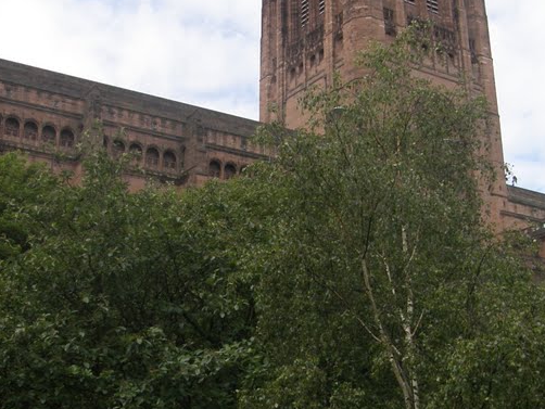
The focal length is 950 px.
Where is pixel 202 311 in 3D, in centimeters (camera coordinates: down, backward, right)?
(206, -1810, -134)

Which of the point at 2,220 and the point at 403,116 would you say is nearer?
the point at 403,116

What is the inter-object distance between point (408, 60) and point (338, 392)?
782cm

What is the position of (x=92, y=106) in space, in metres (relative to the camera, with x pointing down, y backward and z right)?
(-5.51, -53.45, -10.14)

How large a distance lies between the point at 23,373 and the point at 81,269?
2423 millimetres

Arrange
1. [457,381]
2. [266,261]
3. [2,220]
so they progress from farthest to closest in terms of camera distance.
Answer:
[2,220] > [266,261] > [457,381]

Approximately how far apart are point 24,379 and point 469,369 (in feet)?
24.2

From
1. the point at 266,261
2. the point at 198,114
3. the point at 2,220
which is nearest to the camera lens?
the point at 266,261

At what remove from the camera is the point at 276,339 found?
1621 centimetres

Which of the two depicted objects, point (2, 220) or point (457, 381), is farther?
point (2, 220)

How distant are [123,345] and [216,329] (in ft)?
8.53

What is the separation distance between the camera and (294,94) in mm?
62181

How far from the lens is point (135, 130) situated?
5474cm

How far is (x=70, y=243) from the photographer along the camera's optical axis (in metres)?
17.2

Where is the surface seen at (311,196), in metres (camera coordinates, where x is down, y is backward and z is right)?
(-0.13, -16.47, 0.67)

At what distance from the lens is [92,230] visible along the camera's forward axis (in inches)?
704

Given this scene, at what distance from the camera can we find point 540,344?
1297cm

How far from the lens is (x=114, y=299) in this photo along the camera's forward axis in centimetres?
1761

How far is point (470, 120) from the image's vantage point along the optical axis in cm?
1876

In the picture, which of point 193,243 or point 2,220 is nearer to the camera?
point 193,243

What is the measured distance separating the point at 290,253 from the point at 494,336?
385 centimetres

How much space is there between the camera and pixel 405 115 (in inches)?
716

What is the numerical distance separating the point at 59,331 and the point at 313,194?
502cm
